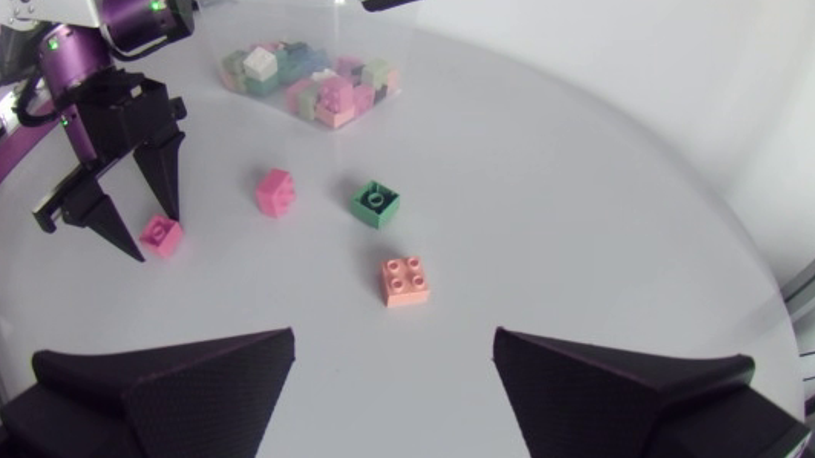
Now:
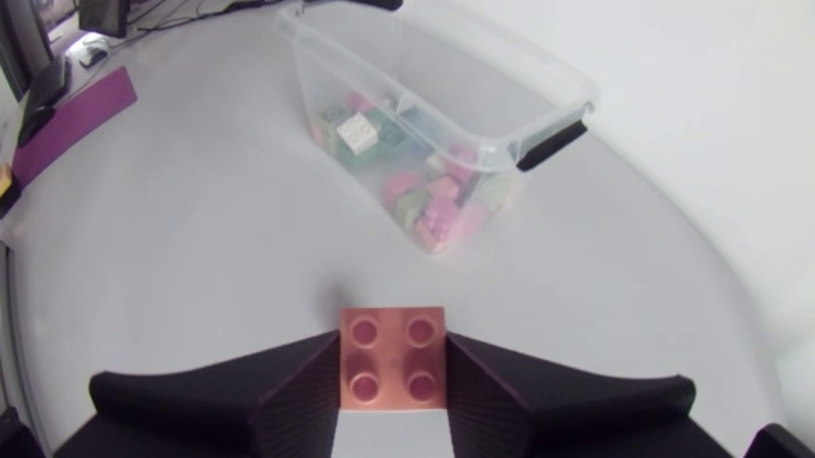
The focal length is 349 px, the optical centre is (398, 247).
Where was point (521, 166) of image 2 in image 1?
[368, 5]
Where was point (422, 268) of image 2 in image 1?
[329, 144]
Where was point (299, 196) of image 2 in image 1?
[220, 125]
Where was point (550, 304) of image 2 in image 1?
[452, 149]
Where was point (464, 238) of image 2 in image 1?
[362, 118]
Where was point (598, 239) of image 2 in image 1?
[488, 106]
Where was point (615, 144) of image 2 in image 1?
[495, 50]
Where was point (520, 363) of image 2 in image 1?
on the gripper
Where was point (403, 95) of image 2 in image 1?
out of view
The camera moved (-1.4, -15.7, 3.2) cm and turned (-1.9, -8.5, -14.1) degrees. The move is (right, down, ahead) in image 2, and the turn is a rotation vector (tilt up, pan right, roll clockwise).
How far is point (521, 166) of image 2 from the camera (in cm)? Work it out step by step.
Same point in image 1: (368, 5)
Lens distortion: too large to triangulate
Depth by eye ~ 21.0 cm
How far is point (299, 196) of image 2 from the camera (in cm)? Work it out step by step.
Same point in image 1: (220, 125)
Lens distortion: too large to triangulate
Depth by eye ~ 37.6 cm
